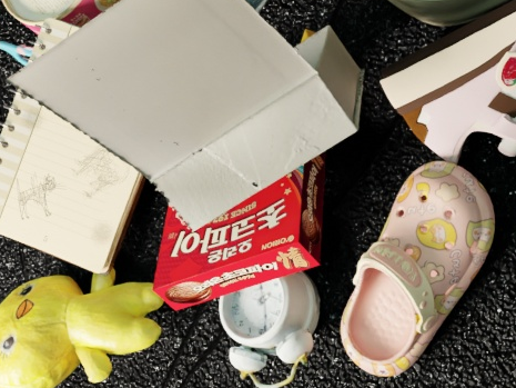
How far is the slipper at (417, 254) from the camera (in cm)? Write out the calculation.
Opposite edges: (470, 173), (358, 367)
Physical size across the line of sight ~ 18.8 cm
Size in pixels = sqrt((470 - 358)**2 + (367 - 173)**2) = 224 px
Focal length ~ 1020 px
Depth = focal length * physical size / size in pixels = 1020 * 18.8 / 224 = 85.6 cm
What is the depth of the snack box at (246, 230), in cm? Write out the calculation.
Opposite edges: (156, 266), (322, 209)
Physical size across the line of sight ~ 16.2 cm
Size in pixels = sqrt((322 - 156)**2 + (266 - 209)**2) = 176 px
Depth = focal length * physical size / size in pixels = 1020 * 16.2 / 176 = 93.9 cm
